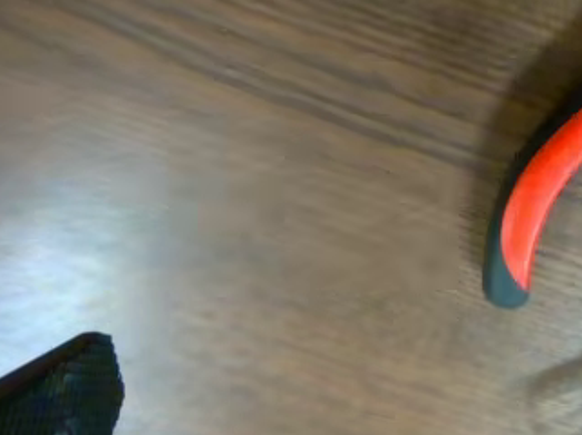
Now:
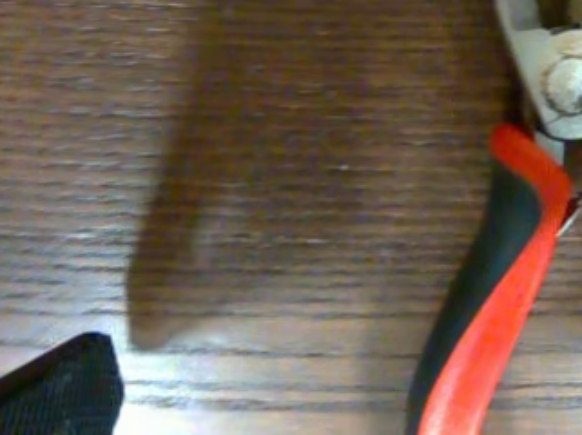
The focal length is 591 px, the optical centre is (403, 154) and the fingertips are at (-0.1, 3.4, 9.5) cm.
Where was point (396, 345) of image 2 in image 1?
[513, 124]
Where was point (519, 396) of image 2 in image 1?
out of view
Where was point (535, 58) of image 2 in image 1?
out of view
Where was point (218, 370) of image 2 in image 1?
[375, 102]
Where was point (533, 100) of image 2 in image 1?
out of view
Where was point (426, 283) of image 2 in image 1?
[553, 84]
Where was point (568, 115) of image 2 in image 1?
out of view
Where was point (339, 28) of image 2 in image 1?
out of view
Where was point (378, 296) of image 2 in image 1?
[516, 82]
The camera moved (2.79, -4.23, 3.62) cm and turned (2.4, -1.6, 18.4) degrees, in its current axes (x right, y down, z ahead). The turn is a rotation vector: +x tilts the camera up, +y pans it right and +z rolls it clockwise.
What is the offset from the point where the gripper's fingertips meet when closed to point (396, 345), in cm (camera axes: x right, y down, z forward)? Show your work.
In image 1: (513, 124)
Lens distortion: small
Without the rotation = (513, 124) rotated by (-2.4, 1.6, -18.4) degrees = (518, 112)
Disparity in y = 112 − 345 = -233 px
Pixels from centre = 112 − 154 = -42 px
Depth = (focal length × move down − pixels from centre × move ahead) / disparity = (591 × (-4.23) − (-42) × 3.62) / (-233) = (-2499.93 − (-152.04)) / (-233) = -2347.89 / (-233) = 10.1 cm
Right of the camera = (x − centre x) × depth / focal length = (396 − 403) × 10.1 / 591 = -0.1 cm
Down from the camera = (y − centre y) × depth / focal length = (345 − 154) × 10.1 / 591 = 3.3 cm
From the fingertips = (right, down, depth) − fingertips = (-0.1, 3.3, 10.1) − (-0.1, 3.4, 9.5) = (0.0, -0.1, 0.6) cm
Would closing now pinch that exact spot? maybe
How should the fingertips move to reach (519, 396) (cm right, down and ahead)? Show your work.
In image 1: out of view, so can't triangulate
Depth ≈ 10.4 cm
Right of the camera = (x − centre x) × depth / focal length = (519 − 403) × 10.4 / 591 = 2.0 cm
Down from the camera = (y − centre y) × depth / focal length = (396 − 154) × 10.4 / 591 = 4.3 cm
From the fingertips = (right, down, depth) − fingertips = (2.0, 4.3, 10.4) − (-0.1, 3.4, 9.5) = (2.1, 0.9, 0.9) cm
Would closing now pinch that exact spot? maybe
